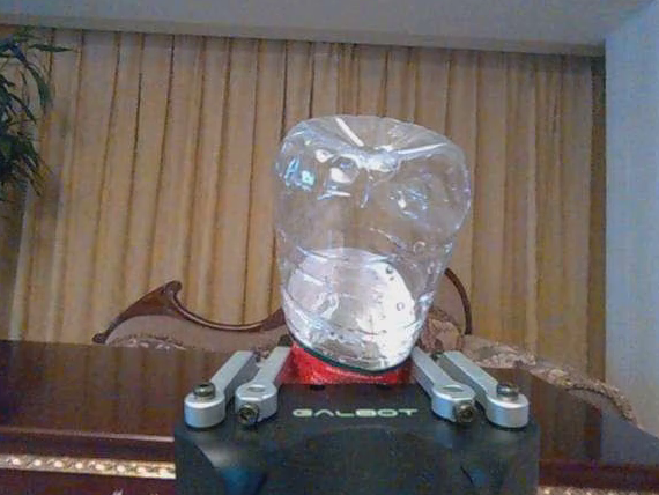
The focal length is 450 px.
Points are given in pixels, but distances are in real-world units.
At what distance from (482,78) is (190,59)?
1772mm

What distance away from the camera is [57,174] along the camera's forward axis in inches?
102.84

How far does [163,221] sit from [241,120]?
0.748 metres

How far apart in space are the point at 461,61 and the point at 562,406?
2.521 metres

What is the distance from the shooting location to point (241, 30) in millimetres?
2543

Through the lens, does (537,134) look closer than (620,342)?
No

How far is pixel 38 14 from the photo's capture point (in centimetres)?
242.8

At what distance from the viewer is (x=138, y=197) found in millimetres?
2628

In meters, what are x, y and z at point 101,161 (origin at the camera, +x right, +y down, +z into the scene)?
(-1.353, -0.511, 2.627)

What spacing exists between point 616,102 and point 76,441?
2.623 metres

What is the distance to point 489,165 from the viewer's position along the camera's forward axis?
2703mm

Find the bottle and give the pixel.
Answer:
(369, 237)

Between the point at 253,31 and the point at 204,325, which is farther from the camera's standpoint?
the point at 253,31

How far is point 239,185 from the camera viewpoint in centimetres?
263.1

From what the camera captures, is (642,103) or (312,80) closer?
(642,103)

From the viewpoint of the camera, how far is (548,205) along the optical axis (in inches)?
106.70

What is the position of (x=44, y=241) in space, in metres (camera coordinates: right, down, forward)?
(-1.666, -0.037, 2.585)

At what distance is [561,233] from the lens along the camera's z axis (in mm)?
2706
